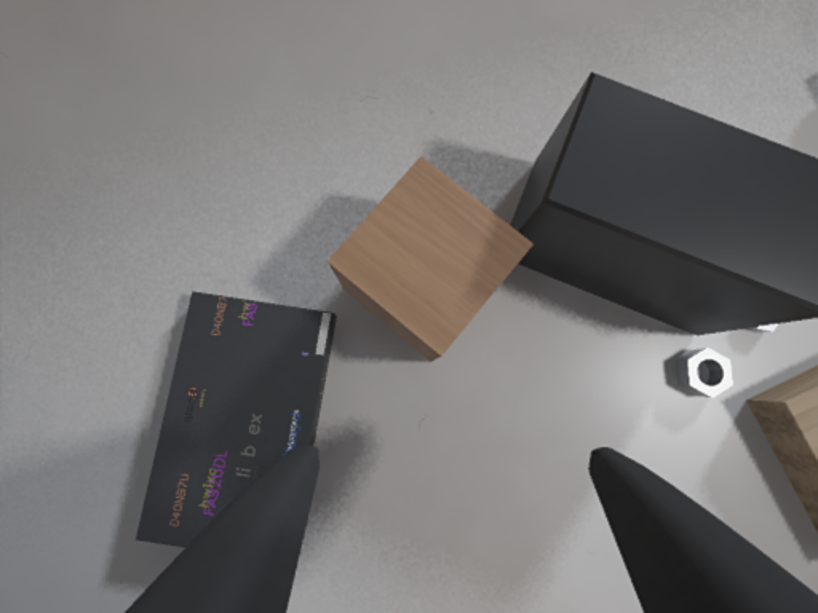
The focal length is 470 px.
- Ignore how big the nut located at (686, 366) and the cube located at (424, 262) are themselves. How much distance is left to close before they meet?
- 0.091 m
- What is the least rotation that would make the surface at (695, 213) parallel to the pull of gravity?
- 90°
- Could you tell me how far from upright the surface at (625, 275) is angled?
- 0°
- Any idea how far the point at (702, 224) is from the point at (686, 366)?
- 0.084 m
